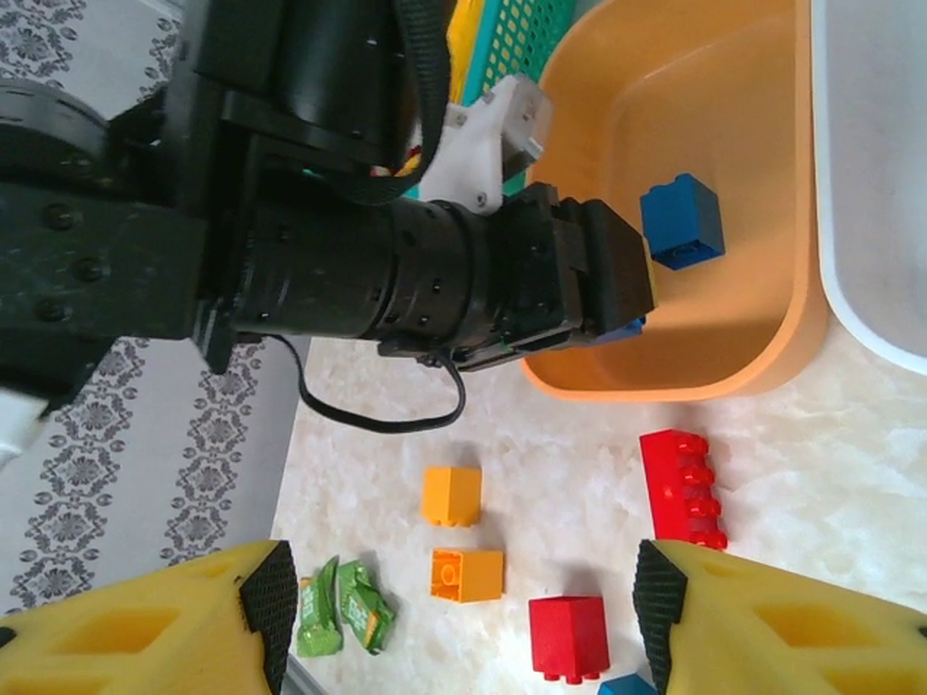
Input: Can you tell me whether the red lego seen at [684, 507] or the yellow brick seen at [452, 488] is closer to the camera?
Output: The red lego is closer to the camera.
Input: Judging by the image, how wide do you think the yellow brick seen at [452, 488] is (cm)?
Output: Just about 4.2 centimeters.
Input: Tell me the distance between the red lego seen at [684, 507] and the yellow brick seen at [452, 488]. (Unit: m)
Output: Around 0.180 meters, point to point.
